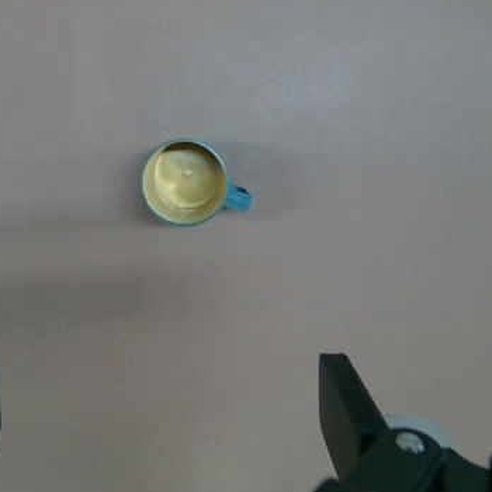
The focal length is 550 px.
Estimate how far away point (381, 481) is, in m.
0.09
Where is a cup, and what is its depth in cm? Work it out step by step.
Location: (187, 186)
Opposite edges: (144, 193), (227, 170)
Size in pixels = √((227 − 144)² + (193 − 170)²) = 86 px
Actual size ≈ 8.8 cm
Depth = focal length × actual size ÷ size in pixels = 550 × 8.8 ÷ 86 = 56.3 cm
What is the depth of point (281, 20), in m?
0.59
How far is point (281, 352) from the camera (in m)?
0.61
